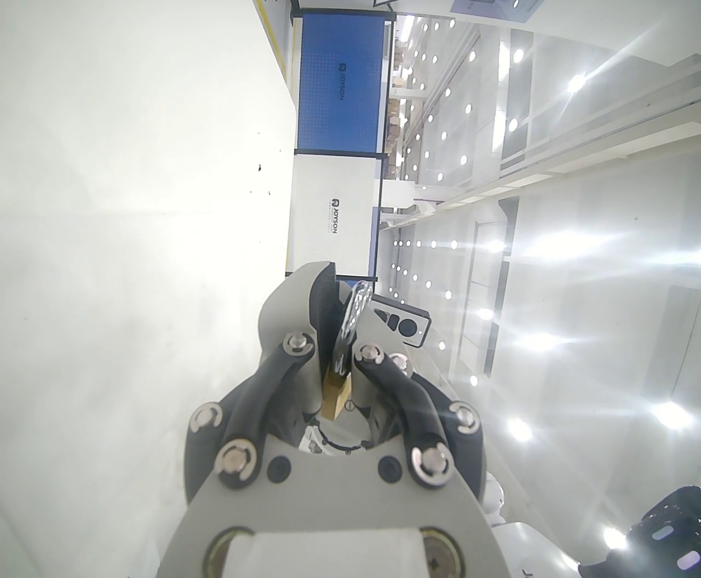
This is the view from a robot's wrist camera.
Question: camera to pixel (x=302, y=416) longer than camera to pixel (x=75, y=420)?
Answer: No.

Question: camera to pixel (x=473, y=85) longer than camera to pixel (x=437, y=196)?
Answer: No.

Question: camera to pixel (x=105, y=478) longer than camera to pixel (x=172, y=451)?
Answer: No.

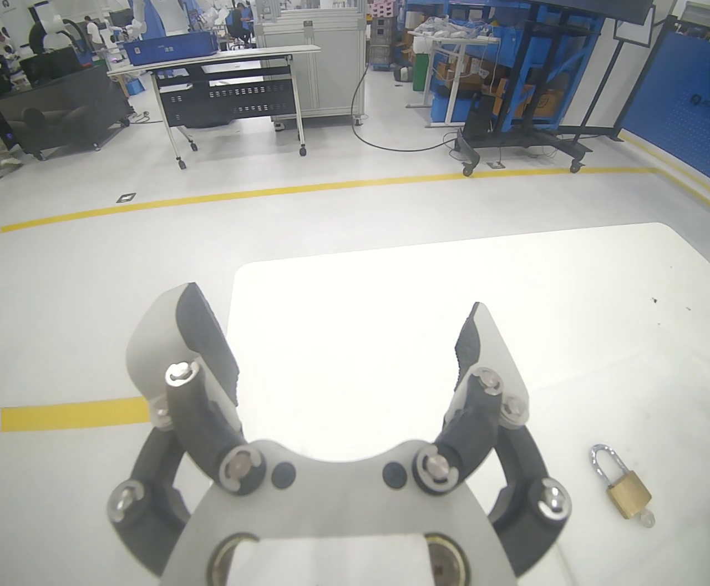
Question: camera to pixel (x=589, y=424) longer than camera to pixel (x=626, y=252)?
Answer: No.

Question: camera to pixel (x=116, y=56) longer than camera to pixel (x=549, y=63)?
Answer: Yes.

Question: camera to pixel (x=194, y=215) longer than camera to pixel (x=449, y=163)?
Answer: No.

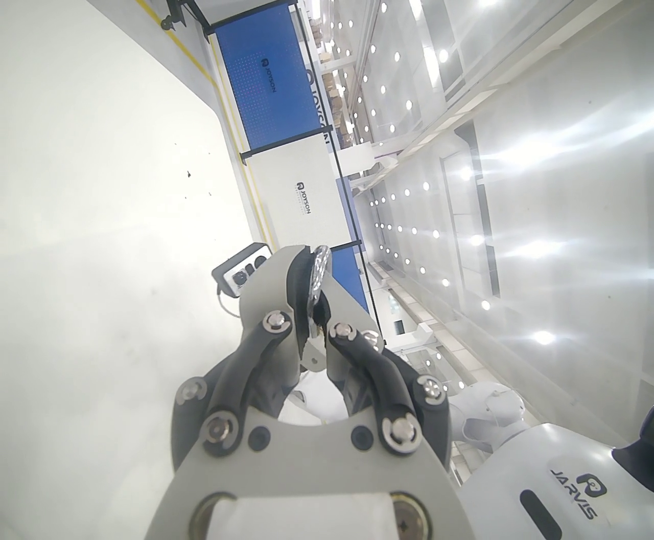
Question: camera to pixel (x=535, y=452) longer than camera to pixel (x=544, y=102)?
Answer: No.

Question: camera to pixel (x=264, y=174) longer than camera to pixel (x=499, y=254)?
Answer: No.

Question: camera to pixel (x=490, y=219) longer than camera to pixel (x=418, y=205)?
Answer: No.

